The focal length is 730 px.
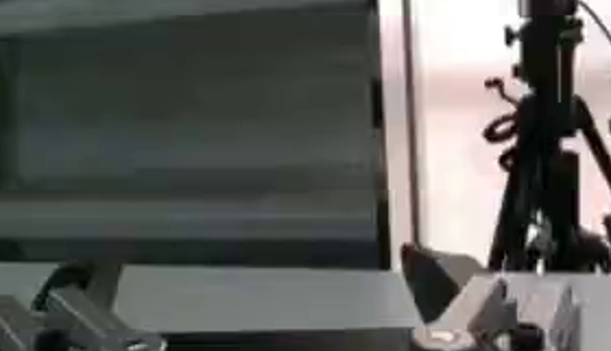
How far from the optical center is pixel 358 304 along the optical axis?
590mm

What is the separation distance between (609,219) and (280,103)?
0.646 m

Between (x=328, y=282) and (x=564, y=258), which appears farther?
(x=564, y=258)

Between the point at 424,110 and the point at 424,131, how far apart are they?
44mm

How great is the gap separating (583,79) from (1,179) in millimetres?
1261

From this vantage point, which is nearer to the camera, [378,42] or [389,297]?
[389,297]

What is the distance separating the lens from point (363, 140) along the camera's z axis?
4.777 ft

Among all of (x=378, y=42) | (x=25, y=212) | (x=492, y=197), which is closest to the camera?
(x=378, y=42)

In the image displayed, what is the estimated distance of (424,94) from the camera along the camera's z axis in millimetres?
1483

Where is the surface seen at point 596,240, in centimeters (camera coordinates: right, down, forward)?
(42.5, 9.4, 110.9)

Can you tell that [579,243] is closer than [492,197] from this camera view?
Yes

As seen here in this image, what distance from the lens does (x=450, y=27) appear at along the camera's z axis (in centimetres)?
148.1

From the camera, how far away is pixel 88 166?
158.9cm

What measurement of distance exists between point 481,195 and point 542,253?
0.374m

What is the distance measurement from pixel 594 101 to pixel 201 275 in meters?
1.022

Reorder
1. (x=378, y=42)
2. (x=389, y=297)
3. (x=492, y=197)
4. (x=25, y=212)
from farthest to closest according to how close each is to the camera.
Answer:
(x=492, y=197) → (x=25, y=212) → (x=378, y=42) → (x=389, y=297)

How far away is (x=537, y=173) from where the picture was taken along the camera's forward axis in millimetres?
1148

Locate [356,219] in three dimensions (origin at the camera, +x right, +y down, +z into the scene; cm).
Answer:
(7.4, 6.4, 110.9)

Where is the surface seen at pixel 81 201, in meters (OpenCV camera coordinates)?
(-0.420, 0.048, 1.333)

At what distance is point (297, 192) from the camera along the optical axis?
50.58 inches

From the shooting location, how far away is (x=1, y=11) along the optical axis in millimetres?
1193

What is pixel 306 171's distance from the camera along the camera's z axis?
56.51 inches

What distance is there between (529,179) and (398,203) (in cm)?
24.7
